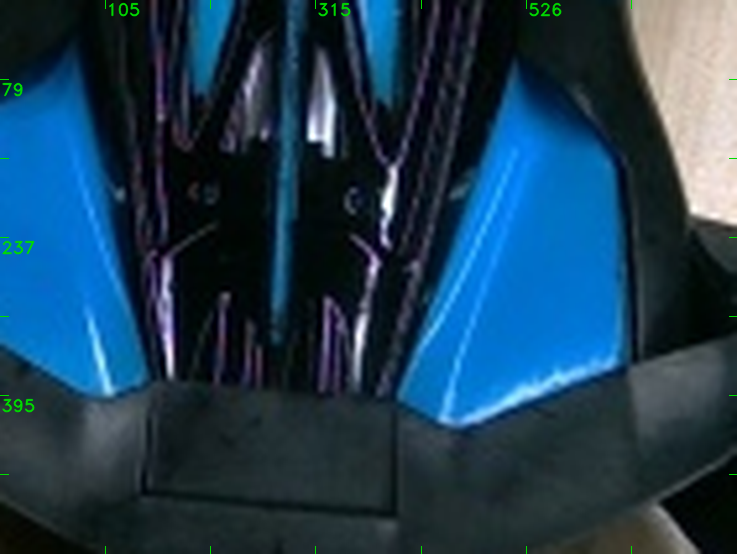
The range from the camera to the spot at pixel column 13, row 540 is 105 millimetres.
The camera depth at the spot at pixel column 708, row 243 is 91 millimetres.
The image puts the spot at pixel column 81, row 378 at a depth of 71 millimetres.
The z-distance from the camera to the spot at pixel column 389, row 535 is 69 millimetres.
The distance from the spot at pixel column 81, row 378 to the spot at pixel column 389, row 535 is 21 millimetres.
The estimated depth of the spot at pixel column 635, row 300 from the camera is 80 millimetres.
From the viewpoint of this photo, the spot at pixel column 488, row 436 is 73 millimetres away.
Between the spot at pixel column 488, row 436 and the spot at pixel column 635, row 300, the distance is 15 millimetres.
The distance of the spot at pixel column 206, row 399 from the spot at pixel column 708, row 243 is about 42 millimetres.
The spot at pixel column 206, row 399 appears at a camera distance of 71 millimetres.
